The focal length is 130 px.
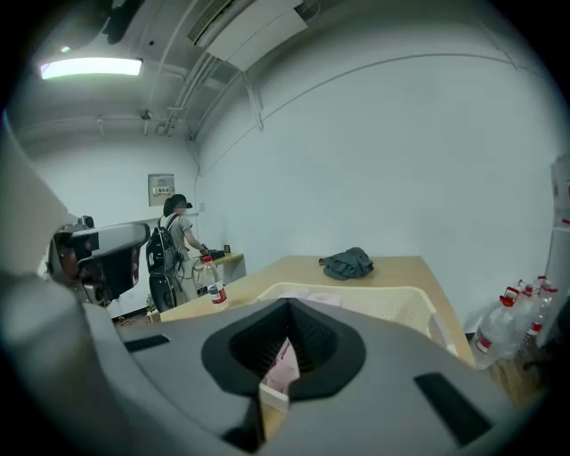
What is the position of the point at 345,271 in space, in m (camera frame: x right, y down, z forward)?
(0.282, 0.203, 0.621)

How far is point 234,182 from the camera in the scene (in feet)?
5.290

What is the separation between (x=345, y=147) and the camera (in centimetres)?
83.0

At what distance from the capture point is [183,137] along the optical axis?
1.947 m

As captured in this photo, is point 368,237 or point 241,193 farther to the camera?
point 241,193

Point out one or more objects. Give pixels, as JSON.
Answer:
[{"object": "person", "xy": [174, 240]}, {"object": "basket", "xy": [392, 303]}]

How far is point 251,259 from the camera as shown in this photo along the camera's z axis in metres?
1.676

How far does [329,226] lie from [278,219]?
1.679ft

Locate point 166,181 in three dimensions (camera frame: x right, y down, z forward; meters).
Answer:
(-2.121, -0.854, 1.799)

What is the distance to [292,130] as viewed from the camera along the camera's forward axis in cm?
103.0

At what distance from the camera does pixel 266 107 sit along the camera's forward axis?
1.127m

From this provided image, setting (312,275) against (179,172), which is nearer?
(312,275)

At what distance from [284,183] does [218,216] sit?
1372 millimetres

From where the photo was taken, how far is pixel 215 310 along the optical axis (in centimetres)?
49.2

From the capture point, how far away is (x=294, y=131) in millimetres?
1024

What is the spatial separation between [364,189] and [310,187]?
1.358 ft

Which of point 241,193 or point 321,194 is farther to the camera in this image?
point 241,193

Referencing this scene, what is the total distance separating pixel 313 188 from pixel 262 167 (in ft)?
2.058
